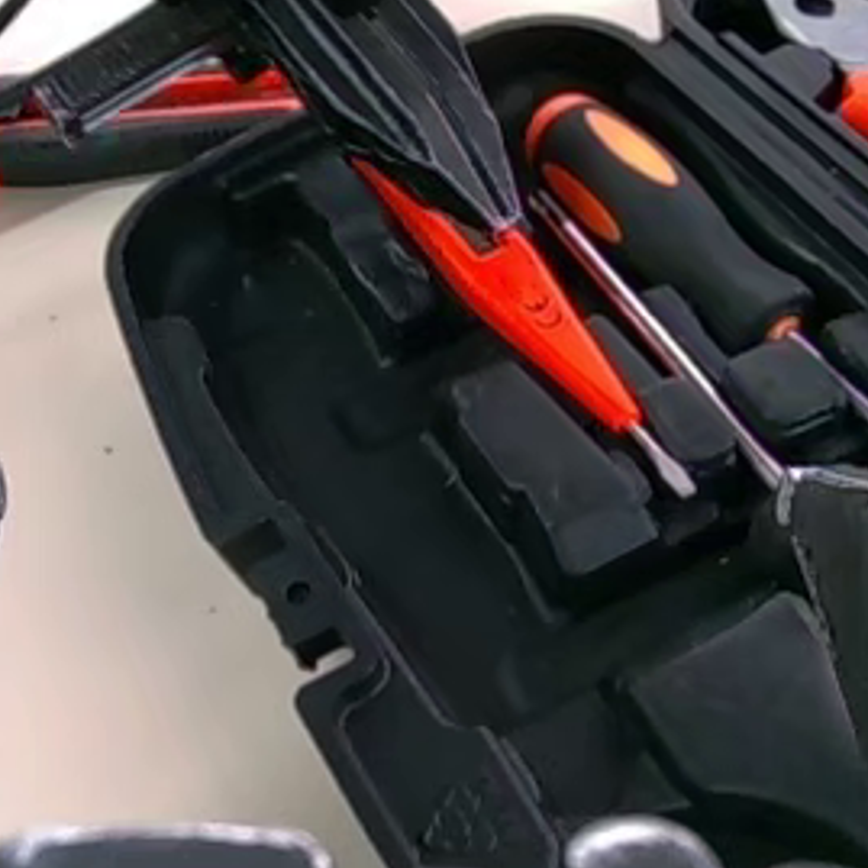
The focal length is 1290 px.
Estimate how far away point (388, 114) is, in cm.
25.7
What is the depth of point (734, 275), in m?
0.26
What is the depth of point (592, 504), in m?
0.23
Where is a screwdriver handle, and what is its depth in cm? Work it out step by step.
Location: (608, 172)
Opposite edges: (623, 264), (699, 185)
Size in the image = sqrt((699 - 623)^2 + (264 - 185)^2) = 110 px
Physical size: about 2.3 cm
Distance from the camera = focal length * physical size / size in the image = 1290 * 2.3 / 110 = 27.0 cm
